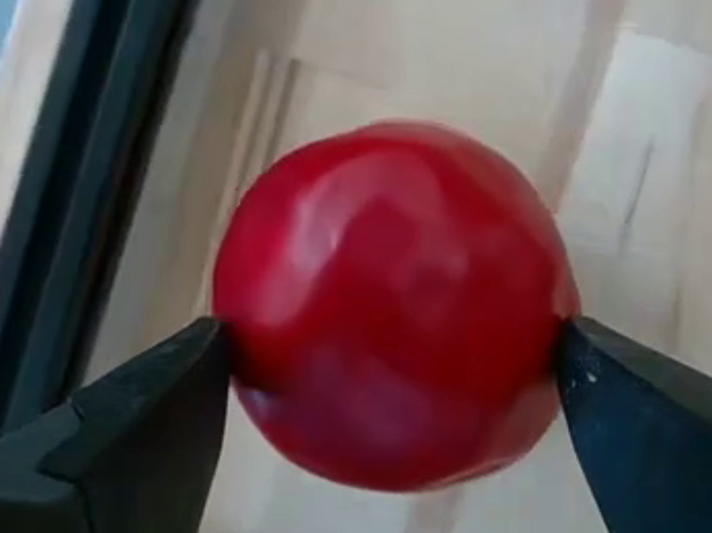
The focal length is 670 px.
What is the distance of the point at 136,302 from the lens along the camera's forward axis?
156mm

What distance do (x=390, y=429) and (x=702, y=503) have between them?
0.043 metres

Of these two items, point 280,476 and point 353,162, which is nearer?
point 353,162

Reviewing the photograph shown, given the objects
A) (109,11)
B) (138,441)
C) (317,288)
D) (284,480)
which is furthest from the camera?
(284,480)

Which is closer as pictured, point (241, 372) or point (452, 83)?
point (241, 372)

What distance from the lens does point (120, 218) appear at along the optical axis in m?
0.152

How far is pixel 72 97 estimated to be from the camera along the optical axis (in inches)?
5.40

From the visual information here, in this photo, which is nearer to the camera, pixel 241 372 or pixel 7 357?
pixel 241 372

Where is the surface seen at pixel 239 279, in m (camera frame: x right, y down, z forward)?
(-0.018, 0.002, 0.104)

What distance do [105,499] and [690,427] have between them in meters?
0.061

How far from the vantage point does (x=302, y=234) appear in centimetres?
9.9

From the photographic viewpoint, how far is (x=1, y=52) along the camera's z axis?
154 mm

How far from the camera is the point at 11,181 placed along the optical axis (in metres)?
0.140

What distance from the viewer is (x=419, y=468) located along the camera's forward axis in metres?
0.104

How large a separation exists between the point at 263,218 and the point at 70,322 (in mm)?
70

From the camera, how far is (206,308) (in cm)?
15.5

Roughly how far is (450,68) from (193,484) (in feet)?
0.337

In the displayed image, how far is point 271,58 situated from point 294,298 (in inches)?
2.90

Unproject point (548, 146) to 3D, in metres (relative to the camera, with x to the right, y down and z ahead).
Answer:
(0.042, -0.027, 0.146)

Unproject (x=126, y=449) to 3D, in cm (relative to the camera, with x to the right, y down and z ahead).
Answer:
(-2.3, 1.8, 6.6)

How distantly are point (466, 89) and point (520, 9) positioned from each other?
21 mm

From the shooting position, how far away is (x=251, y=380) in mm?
105

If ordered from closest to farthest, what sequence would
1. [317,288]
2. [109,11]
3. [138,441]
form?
[138,441] < [317,288] < [109,11]
